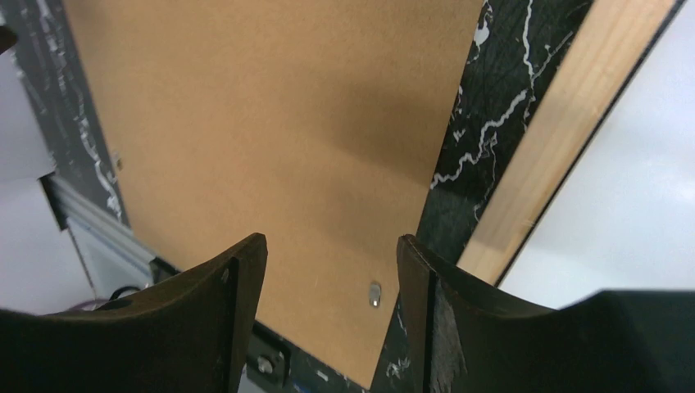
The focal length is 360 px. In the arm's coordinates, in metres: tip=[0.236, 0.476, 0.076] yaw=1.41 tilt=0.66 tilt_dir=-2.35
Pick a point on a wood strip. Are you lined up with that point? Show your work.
Wood strip: pixel (621, 24)
Where the gripper would land if it went straight down: (390, 188)
Gap right in the picture ≈ 0.079 m
Gap up in the picture ≈ 0.083 m
Picture right, in the arm's axes = (cos(yaw), sin(yaw)) = (cos(1.41), sin(1.41)) = (0.160, 0.987)
Picture up, in the arm's axes = (-sin(yaw), cos(yaw)) = (-0.987, 0.160)
Move = gap right · picture right + gap up · picture up = 0.079 · (0.160, 0.987) + 0.083 · (-0.987, 0.160) = (-0.069, 0.091) m
New position = tip + move = (0.236, 0.476) + (-0.069, 0.091) = (0.167, 0.567) m
Distance to move = √((-0.069)² + 0.091²) = 0.114 m
Lined up (within 0.02 m)? 0.114 ≥ 0.02, so no
